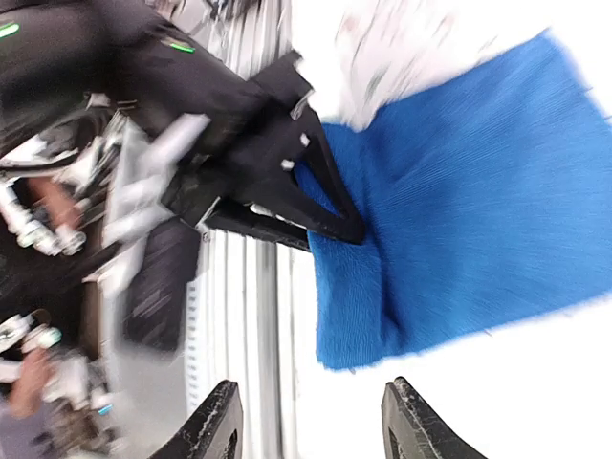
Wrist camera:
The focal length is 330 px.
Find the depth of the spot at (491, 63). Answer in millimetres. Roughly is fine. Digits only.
167

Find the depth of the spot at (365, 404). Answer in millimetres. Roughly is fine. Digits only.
191

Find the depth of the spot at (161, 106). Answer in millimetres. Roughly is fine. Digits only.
131

